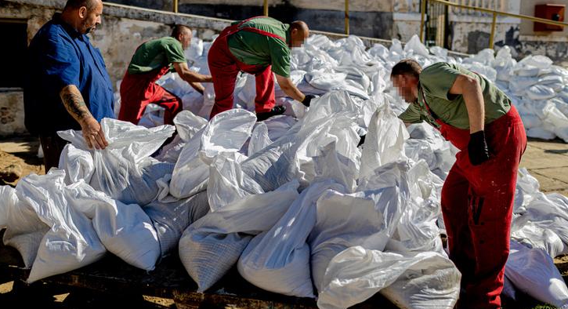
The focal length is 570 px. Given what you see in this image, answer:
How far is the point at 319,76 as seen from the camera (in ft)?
17.4

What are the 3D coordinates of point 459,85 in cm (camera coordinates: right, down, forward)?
(75, -30, 243)

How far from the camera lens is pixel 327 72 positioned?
18.5ft

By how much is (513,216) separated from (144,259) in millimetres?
2124

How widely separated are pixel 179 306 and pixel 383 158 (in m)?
1.21

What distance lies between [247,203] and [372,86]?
11.6 feet

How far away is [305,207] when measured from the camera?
2.34m

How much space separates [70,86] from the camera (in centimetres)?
302

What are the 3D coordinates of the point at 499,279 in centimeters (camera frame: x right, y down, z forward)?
(95, 55, 250)

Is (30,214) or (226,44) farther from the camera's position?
(226,44)

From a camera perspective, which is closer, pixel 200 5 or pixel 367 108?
pixel 367 108

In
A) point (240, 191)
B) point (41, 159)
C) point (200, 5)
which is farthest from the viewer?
point (200, 5)

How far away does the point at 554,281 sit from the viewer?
8.98 feet

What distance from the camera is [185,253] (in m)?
2.36

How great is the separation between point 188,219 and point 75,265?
545 millimetres

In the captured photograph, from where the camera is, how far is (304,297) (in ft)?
7.04

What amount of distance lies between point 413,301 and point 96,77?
7.34 feet

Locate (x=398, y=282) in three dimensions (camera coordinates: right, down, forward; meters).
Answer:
(0.42, 0.47, 2.11)

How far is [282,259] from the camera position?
216 centimetres

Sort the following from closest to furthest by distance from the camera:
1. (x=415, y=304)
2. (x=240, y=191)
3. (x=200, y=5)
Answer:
1. (x=415, y=304)
2. (x=240, y=191)
3. (x=200, y=5)

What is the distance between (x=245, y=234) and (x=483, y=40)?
36.1 ft

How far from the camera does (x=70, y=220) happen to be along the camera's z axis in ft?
7.93
